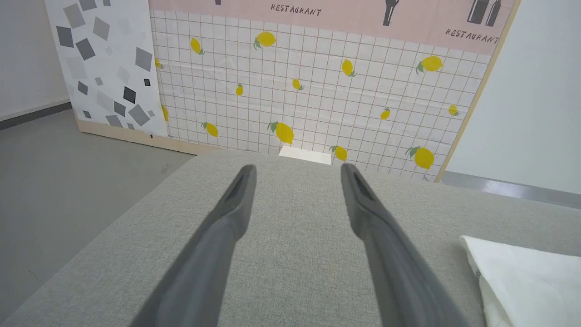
**Question:** Please report the distance between the lens and the garment @ (521, 281).
**Answer:** It's 241 mm away.

**Question:** How far off is point (192, 123) from whoever took this picture?
**Answer:** Depth: 1055 mm.

**Question:** Is it more than 800 mm from the camera to point (499, 142)? (Y/N)
**Answer:** Y

**Question:** how far away is point (124, 297) from the camera in this shot
**Answer:** Its depth is about 205 mm.

**Question:** how far is it the garment @ (521, 281) to point (192, 123)
**Answer:** It's about 1133 mm.

**Question:** Distance from camera: which is greater, point (396, 33) or point (126, 71)?
**Answer:** Point (126, 71) is deeper.

**Question:** please estimate depth for point (118, 59)
**Answer:** Its depth is about 961 mm.

**Question:** Is distance camera to point (61, 32) smaller than 500 mm? (Y/N)
**Answer:** N

